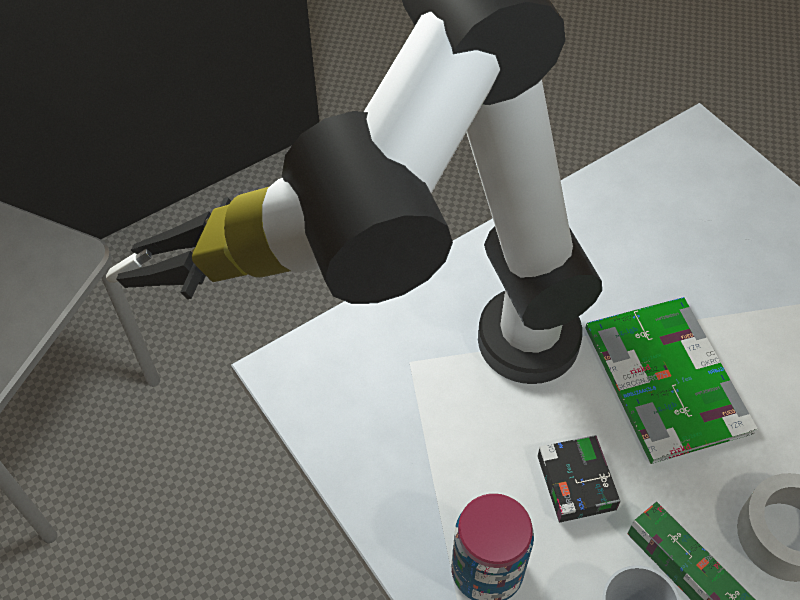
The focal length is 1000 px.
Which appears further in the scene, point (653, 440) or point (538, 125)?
point (653, 440)

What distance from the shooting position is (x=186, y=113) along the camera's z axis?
7.324ft

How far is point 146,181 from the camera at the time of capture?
2309mm

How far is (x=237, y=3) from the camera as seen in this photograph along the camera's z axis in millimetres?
2096

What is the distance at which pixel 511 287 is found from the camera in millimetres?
1133

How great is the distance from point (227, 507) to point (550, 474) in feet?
3.26

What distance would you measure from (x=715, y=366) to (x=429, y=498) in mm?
401

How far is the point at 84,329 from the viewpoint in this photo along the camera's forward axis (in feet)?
7.28

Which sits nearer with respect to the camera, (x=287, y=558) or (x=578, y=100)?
(x=287, y=558)

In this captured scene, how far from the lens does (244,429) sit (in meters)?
2.08

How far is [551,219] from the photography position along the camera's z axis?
101.9cm

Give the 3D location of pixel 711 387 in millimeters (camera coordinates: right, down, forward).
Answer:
(387, 109, 1241)

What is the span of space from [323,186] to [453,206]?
5.583 feet

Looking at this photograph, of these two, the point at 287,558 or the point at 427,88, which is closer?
the point at 427,88

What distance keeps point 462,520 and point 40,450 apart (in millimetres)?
1310

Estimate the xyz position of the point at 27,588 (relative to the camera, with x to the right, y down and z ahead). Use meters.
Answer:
(-0.707, 0.547, 1.894)

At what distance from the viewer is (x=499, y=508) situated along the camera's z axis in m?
1.03

